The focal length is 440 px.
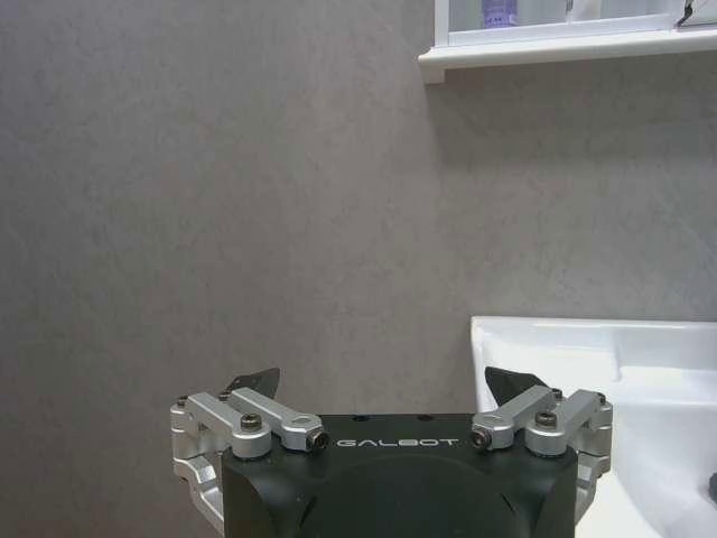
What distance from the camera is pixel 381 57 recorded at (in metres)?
0.203

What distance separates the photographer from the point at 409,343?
0.756 ft

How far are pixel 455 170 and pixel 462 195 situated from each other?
0.012m

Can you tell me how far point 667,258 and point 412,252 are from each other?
11.6 centimetres

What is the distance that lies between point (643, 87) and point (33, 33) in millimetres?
306

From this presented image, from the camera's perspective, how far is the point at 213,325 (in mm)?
250

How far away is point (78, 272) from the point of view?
0.857 ft

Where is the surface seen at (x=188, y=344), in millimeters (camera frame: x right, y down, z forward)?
(-101, 41, 257)

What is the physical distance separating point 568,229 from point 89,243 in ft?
0.857

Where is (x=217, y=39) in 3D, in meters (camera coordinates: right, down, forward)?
(-0.071, -0.116, 0.215)

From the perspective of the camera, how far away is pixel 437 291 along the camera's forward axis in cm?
22.2

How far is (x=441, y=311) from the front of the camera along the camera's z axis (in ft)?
0.733

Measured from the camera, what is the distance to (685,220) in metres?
0.194

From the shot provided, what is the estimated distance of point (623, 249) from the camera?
20.1cm

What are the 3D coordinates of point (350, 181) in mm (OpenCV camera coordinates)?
(-6, -46, 218)

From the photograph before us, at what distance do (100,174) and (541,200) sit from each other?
235 millimetres

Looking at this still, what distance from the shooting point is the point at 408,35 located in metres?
0.199

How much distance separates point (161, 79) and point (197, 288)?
0.112 metres
